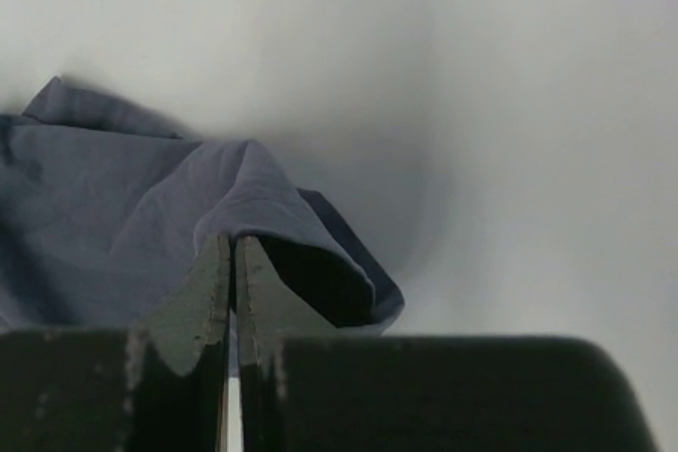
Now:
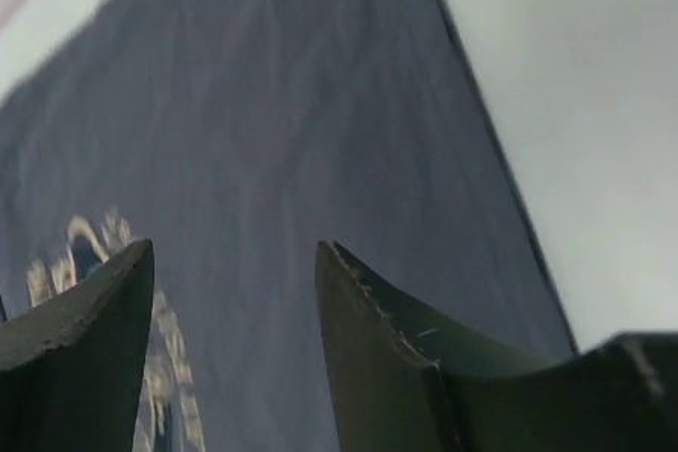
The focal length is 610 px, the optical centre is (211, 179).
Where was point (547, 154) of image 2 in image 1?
out of view
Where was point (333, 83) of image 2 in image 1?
out of view
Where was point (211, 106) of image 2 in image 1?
out of view
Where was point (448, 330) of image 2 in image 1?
on the gripper
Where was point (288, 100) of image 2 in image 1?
out of view
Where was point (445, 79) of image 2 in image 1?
out of view
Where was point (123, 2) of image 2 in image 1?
out of view
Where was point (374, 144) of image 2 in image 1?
out of view
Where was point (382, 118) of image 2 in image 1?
out of view
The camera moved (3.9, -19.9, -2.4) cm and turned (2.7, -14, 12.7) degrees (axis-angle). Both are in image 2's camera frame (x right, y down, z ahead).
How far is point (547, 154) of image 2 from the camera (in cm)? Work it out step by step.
Same point in image 1: out of view, so can't triangulate
Depth by eye ≈ 25.2 cm
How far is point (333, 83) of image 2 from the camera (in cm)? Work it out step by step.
Same point in image 1: out of view, so can't triangulate
Depth by eye ≈ 32.4 cm
